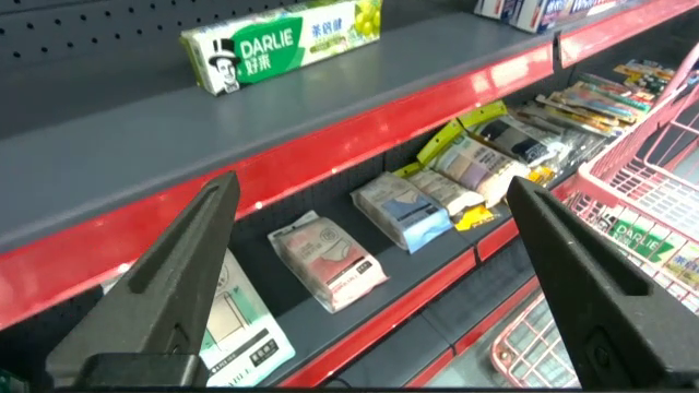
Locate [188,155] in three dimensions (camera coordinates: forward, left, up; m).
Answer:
(0.268, 0.121, 0.038)

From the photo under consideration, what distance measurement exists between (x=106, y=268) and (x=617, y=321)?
0.28 metres

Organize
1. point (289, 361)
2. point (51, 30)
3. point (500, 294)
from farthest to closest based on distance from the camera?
point (500, 294) → point (289, 361) → point (51, 30)

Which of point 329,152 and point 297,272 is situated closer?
point 329,152

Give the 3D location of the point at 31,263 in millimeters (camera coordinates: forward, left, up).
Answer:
(220, 196, -36)

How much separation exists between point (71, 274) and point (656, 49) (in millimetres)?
1963

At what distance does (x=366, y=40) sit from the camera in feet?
1.40

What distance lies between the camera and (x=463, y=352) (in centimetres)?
104.3

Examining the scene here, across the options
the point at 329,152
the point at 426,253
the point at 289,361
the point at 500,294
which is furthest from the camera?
the point at 500,294

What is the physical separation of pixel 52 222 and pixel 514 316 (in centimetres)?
117.6

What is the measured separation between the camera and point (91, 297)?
24.46 inches

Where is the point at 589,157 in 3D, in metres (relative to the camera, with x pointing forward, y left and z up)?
(0.900, -0.613, 0.122)

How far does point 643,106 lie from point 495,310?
2.464 feet

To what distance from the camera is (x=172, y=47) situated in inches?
18.08

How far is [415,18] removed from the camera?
1.682ft

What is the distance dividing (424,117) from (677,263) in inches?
20.60

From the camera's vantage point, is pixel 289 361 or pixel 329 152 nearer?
pixel 329 152

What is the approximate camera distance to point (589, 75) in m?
1.20

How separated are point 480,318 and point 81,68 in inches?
41.71

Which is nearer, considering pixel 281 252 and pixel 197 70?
pixel 197 70

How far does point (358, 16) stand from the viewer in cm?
40.3

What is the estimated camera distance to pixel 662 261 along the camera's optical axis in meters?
0.57

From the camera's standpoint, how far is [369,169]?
86.1cm
